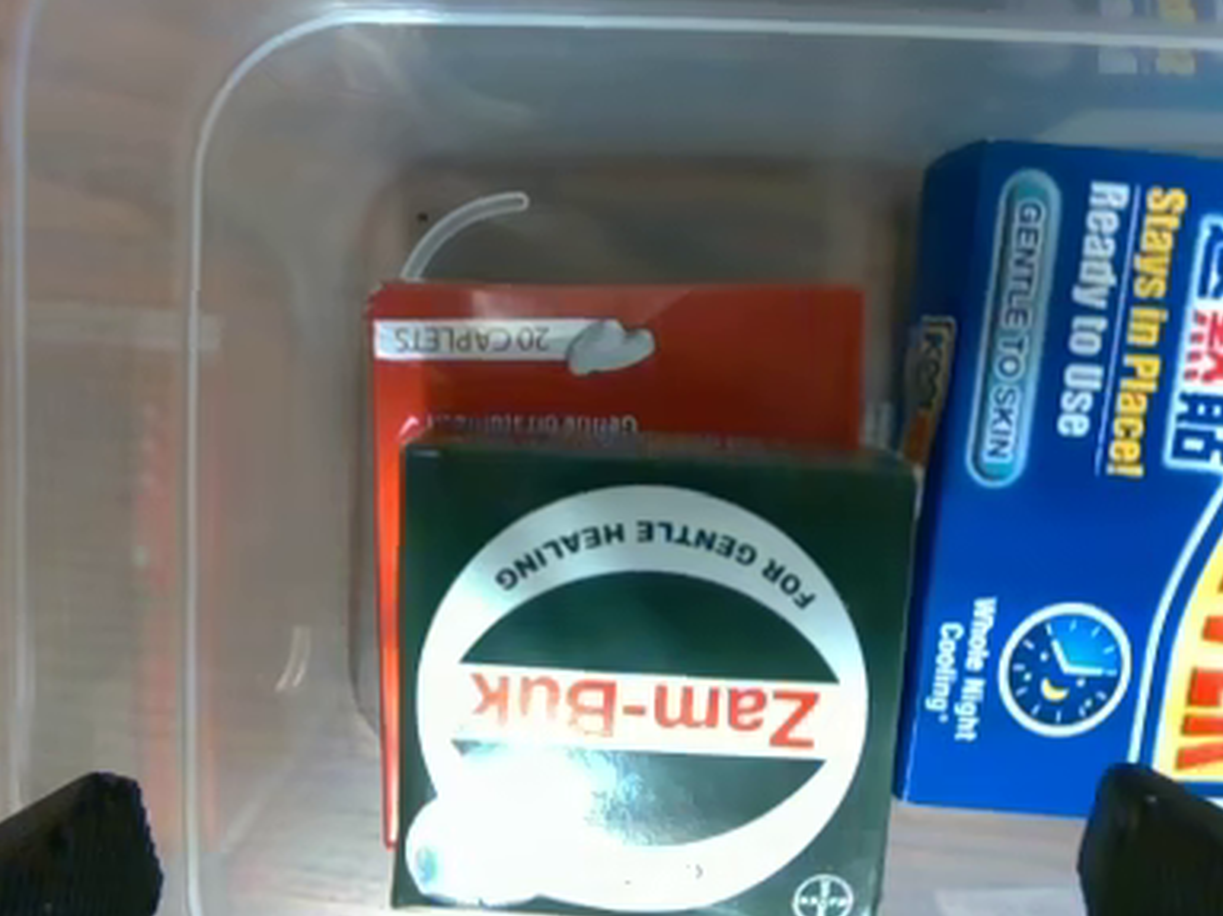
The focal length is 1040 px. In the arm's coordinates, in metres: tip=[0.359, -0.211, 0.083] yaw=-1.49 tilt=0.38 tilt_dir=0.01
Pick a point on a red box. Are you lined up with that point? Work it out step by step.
Red box: at (633, 346)
Spot straight below the gripper: (577, 708)
Offset right in the image ~ 0.008 m
Offset up in the image ~ 0.047 m
Image right, in the arm's axes = (cos(yaw), sin(yaw)) = (cos(-1.49), sin(-1.49)) = (0.081, -0.997)
Image up, in the arm's axes = (-sin(yaw), cos(yaw)) = (0.997, 0.081)
Move = offset right * image right + offset up * image up = 0.008 * (0.081, -0.997) + 0.047 * (0.997, 0.081) = (0.048, -0.004) m
New position = tip + move = (0.359, -0.211) + (0.048, -0.004) = (0.407, -0.215) m
Length of the move = sqrt(0.048**2 + (-0.004)**2) = 0.048 m
Lined up (within 0.02 m)? 0.048 >= 0.02, so no
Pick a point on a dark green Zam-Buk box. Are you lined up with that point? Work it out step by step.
Dark green Zam-Buk box: at (649, 675)
Spot straight below the gripper: (577, 708)
Offset right in the image ~ 0.009 m
Offset up in the image ~ 0.004 m
Image right, in the arm's axes = (cos(yaw), sin(yaw)) = (cos(-1.49), sin(-1.49)) = (0.081, -0.997)
Image up, in the arm's axes = (-sin(yaw), cos(yaw)) = (0.997, 0.081)
Move = offset right * image right + offset up * image up = 0.009 * (0.081, -0.997) + 0.004 * (0.997, 0.081) = (0.005, -0.009) m
New position = tip + move = (0.359, -0.211) + (0.005, -0.009) = (0.364, -0.220) m
Length of the move = sqrt(0.005**2 + (-0.009)**2) = 0.010 m
Lined up (within 0.02 m)? 0.010 < 0.02, so yes
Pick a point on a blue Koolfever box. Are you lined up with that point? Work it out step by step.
Blue Koolfever box: at (1192, 525)
Spot straight below the gripper: (577, 708)
Offset right in the image ~ 0.094 m
Offset up in the image ~ 0.020 m
Image right, in the arm's axes = (cos(yaw), sin(yaw)) = (cos(-1.49), sin(-1.49)) = (0.081, -0.997)
Image up, in the arm's axes = (-sin(yaw), cos(yaw)) = (0.997, 0.081)
Move = offset right * image right + offset up * image up = 0.094 * (0.081, -0.997) + 0.020 * (0.997, 0.081) = (0.028, -0.092) m
New position = tip + move = (0.359, -0.211) + (0.028, -0.092) = (0.387, -0.303) m
Length of the move = sqrt(0.028**2 + (-0.092)**2) = 0.096 m
Lined up (within 0.02 m)? 0.096 >= 0.02, so no
